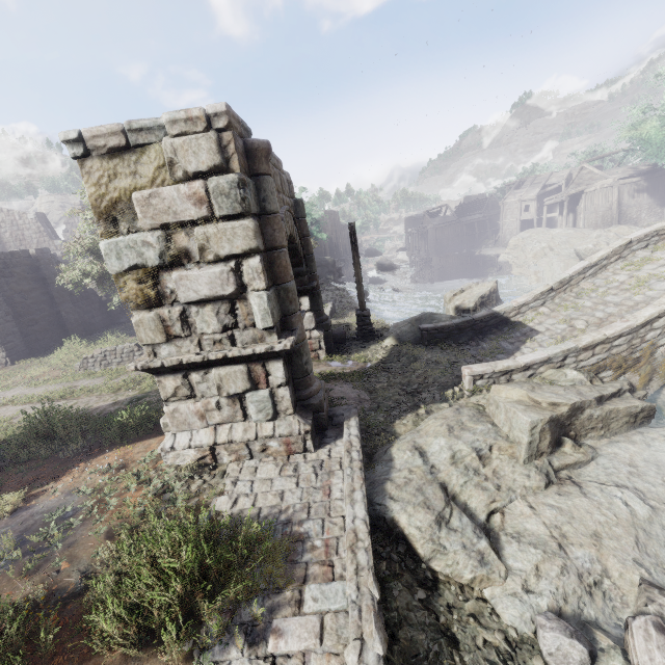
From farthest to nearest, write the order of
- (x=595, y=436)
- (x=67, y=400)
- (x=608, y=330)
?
(x=67, y=400) → (x=608, y=330) → (x=595, y=436)

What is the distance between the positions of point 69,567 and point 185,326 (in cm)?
379

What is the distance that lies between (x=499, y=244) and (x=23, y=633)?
201ft

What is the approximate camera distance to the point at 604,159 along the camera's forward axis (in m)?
48.8

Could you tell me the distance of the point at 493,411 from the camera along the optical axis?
754 cm

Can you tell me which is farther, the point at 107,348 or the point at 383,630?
the point at 107,348

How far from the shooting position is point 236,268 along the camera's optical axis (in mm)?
5648

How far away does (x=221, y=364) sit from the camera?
618 centimetres

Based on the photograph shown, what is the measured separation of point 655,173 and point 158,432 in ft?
164

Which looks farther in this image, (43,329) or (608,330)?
(43,329)

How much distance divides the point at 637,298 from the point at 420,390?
6935 millimetres

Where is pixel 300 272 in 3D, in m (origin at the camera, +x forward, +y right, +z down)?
(11.05, -1.05, -1.99)

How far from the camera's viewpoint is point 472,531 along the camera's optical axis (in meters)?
5.02

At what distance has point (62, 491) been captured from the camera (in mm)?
6266

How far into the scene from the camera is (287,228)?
8617 mm

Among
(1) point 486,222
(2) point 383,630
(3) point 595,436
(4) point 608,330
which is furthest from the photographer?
(1) point 486,222

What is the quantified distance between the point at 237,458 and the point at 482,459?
4.76 meters

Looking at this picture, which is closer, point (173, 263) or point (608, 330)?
point (173, 263)

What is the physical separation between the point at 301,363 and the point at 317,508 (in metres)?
2.73

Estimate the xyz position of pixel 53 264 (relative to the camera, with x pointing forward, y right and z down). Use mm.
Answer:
(21375, -17935, -4375)

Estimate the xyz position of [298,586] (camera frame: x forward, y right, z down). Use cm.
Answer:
(414, -42, 316)

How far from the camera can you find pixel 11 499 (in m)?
6.09

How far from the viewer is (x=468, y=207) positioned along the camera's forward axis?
71062mm
